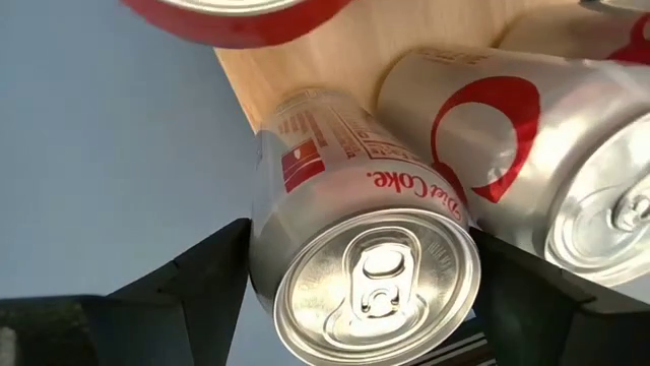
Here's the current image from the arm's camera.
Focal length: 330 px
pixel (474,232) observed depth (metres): 0.097
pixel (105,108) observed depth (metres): 0.198
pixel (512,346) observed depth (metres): 0.080
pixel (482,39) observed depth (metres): 0.173
